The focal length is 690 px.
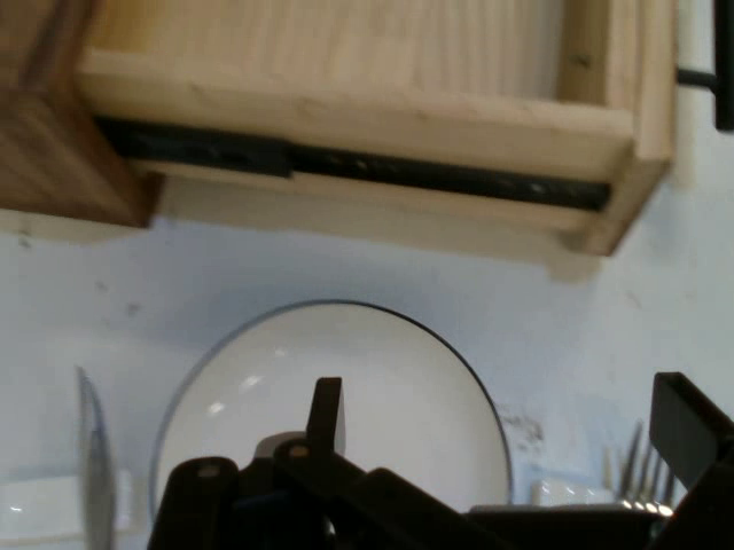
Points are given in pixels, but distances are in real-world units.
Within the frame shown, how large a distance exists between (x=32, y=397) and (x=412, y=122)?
10.79 inches

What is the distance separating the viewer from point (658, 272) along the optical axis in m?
0.416

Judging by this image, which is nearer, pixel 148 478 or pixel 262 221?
pixel 148 478

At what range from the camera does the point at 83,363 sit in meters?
0.418

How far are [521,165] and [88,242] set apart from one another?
27.9 cm

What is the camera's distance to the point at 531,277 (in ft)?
1.377

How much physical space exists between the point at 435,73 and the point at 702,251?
0.199 metres

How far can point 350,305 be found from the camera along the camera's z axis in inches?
15.38

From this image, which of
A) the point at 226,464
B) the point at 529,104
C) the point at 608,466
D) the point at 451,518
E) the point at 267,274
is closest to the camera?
the point at 451,518

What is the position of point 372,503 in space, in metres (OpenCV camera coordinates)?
(0.001, 0.035, 0.105)

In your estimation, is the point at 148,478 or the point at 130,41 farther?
the point at 130,41

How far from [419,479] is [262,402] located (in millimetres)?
97

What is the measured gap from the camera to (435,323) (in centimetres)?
41.1

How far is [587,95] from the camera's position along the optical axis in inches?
13.90

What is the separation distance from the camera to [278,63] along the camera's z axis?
466mm

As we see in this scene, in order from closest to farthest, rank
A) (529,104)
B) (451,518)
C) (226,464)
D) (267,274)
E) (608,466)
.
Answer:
(451,518), (226,464), (529,104), (608,466), (267,274)

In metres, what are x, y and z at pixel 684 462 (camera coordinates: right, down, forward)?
(0.067, 0.040, 0.148)

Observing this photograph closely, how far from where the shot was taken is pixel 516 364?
1.305 feet

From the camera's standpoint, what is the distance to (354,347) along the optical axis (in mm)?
395

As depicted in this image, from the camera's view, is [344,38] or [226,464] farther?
[344,38]

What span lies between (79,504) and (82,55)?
0.236 meters

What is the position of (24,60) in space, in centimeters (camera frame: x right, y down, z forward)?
(-16.4, -10.3, 33.6)

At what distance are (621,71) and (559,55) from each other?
144 mm
